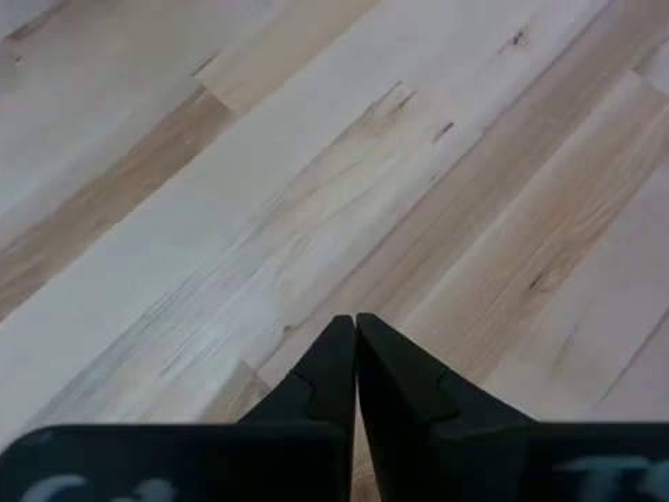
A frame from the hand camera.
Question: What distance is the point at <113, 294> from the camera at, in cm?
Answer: Roughly 20.6 cm.

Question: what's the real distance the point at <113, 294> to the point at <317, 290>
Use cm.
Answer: It's about 9.6 cm.

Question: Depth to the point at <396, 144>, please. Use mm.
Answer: Close to 242 mm.

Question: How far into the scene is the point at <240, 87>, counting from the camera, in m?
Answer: Maybe 0.246 m.

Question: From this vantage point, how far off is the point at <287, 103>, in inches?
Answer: It's roughly 9.6 in from the lens.

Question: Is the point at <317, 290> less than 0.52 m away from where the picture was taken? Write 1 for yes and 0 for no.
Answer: 1

